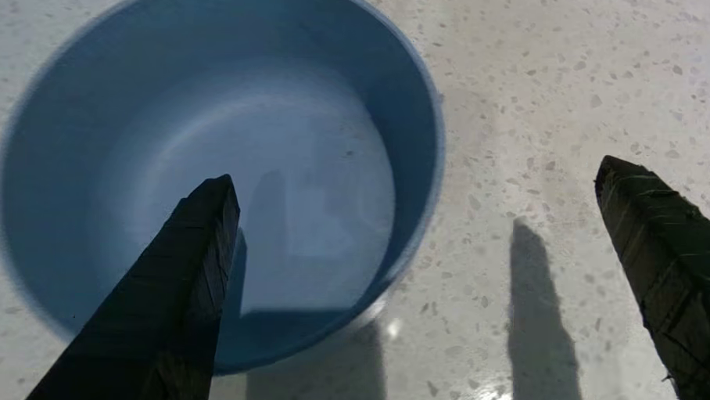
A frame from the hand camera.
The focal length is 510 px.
The distance from the camera to the upright blue bowl at x=218, y=153 is 0.190 m.
Between the spot at x=604, y=377 and the spot at x=216, y=123, the more distant from the lens is the spot at x=216, y=123.
Measured from the camera, the spot at x=38, y=336 is 0.179 m away.
By my estimate, the spot at x=610, y=6 is 0.228 m from the camera.
From the lens, the spot at x=442, y=235 is about 0.188 m away.
The estimated depth of the spot at x=103, y=145 from the camera is 0.168 m.
The scene depth at the spot at x=393, y=301 is 0.178 m.
